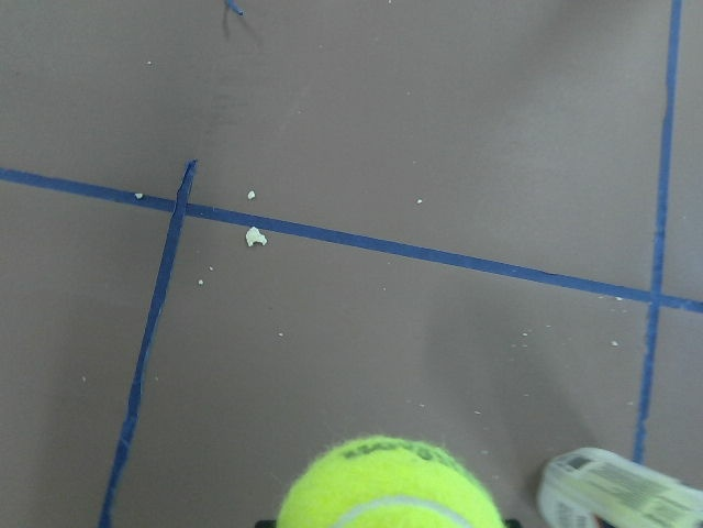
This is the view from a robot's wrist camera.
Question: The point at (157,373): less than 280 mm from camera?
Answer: No

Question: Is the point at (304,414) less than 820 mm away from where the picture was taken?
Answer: Yes

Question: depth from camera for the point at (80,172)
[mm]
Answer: Around 396 mm

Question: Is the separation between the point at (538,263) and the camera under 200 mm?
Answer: No

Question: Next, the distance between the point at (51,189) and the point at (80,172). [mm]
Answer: Around 26 mm

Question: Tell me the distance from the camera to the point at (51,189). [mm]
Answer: Around 392 mm

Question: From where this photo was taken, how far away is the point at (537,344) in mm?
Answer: Around 419 mm

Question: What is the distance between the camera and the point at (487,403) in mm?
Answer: Around 409 mm

